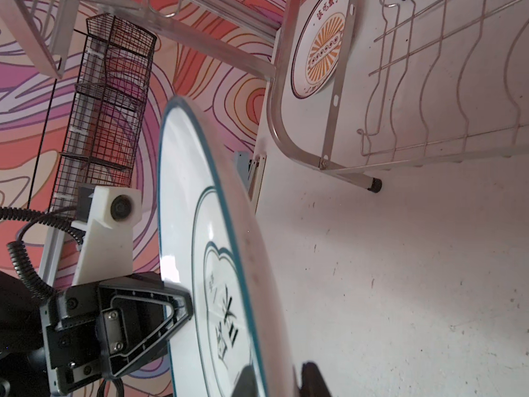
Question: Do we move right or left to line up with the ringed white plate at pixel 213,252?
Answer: left

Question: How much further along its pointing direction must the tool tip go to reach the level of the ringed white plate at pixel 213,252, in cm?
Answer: 5.5

